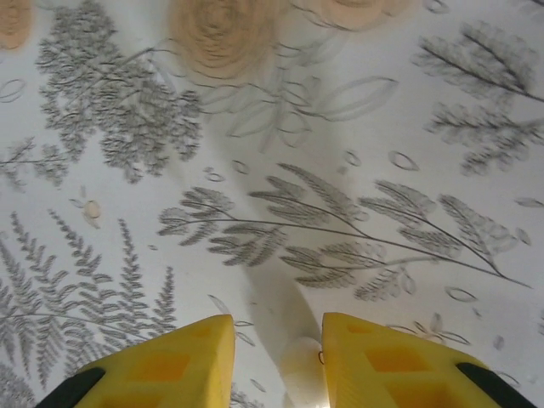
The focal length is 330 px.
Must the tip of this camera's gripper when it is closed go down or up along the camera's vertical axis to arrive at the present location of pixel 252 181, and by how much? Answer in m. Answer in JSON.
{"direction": "up", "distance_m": 0.043}

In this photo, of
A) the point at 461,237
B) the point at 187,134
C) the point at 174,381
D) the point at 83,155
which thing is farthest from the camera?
the point at 83,155

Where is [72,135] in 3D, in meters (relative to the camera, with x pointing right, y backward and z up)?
(-0.082, -0.134, 0.028)

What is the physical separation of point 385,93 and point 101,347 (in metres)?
0.15

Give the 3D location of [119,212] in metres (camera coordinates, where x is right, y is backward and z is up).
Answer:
(-0.061, -0.129, -0.004)

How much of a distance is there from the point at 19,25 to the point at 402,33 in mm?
153

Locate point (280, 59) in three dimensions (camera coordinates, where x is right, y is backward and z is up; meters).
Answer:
(0.002, -0.095, 0.041)

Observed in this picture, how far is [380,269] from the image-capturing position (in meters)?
0.09

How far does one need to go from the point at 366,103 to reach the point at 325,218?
0.03 metres

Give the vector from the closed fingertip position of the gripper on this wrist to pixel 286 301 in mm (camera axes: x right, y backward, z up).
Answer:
(3, -12, 5)

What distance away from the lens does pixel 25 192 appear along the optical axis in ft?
0.50

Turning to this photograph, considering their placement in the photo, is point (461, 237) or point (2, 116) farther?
point (2, 116)

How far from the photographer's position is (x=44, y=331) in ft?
0.53

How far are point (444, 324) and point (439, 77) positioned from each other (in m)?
0.06

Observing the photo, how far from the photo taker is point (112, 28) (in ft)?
0.39

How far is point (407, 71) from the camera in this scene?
0.269ft

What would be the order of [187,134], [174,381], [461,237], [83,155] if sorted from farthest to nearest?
[83,155] > [187,134] > [461,237] > [174,381]

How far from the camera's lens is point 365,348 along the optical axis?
0.230 feet

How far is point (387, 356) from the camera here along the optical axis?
7.1 cm

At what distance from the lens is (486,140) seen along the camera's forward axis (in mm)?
77

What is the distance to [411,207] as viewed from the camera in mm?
86

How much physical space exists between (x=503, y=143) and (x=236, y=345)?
0.327ft

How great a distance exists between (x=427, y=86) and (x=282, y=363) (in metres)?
0.09

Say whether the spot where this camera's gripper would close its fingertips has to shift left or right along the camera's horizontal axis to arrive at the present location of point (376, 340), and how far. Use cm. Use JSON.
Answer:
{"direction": "right", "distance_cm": 2.1}

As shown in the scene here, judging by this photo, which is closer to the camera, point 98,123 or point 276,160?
point 276,160

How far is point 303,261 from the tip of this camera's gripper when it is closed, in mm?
21
